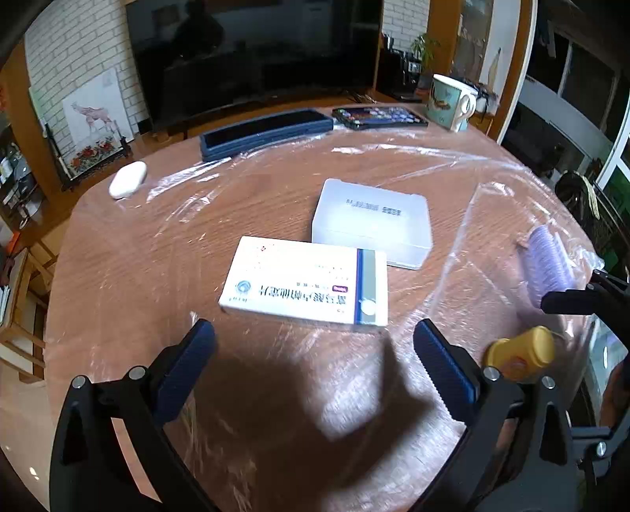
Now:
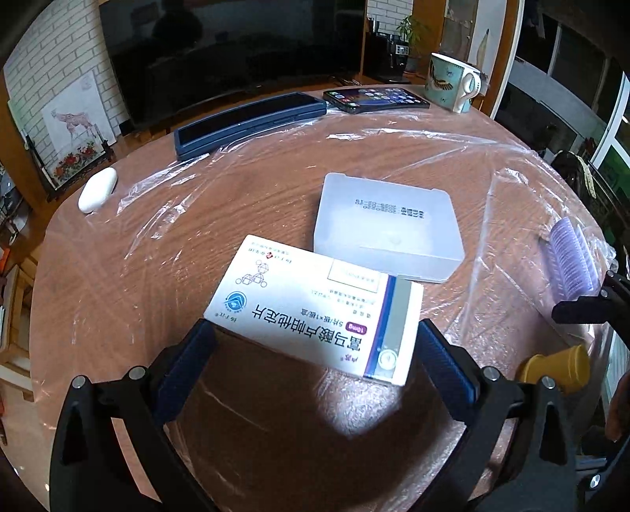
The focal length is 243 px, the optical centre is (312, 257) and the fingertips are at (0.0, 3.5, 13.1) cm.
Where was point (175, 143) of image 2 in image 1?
[201, 145]
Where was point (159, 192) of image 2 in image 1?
[186, 186]
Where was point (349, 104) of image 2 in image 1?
[353, 122]
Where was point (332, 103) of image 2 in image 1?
[339, 120]
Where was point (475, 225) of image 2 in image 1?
[454, 228]
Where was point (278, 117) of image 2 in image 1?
[292, 130]
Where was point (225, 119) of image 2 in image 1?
[245, 128]
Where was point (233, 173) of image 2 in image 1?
[251, 175]
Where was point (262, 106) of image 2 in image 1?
[277, 120]
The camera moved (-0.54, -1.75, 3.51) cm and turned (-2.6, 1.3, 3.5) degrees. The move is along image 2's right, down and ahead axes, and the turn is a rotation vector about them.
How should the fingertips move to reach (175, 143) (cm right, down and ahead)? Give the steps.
In image 1: (201, 145)
Lens distortion: too large to triangulate
Estimated depth ≈ 18.1 cm
Right of the camera ≈ -12.7 cm
Down from the camera ≈ -10.6 cm
From the fingertips = (right, down, depth) − fingertips = (-12.7, -10.6, 18.1) − (0.0, 3.5, 13.1) = (-12.7, -14.1, 5.0) cm
If I closed now, would that point be between the fingertips? no
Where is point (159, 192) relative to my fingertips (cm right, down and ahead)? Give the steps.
In image 1: (186, 186)
Lens distortion: too large to triangulate
Estimated depth ≈ 16.8 cm
Right of the camera ≈ -12.8 cm
Down from the camera ≈ -5.5 cm
From the fingertips = (right, down, depth) − fingertips = (-12.8, -5.5, 16.8) − (0.0, 3.5, 13.1) = (-12.8, -9.0, 3.7) cm
If I closed now, would that point be between the fingertips? no
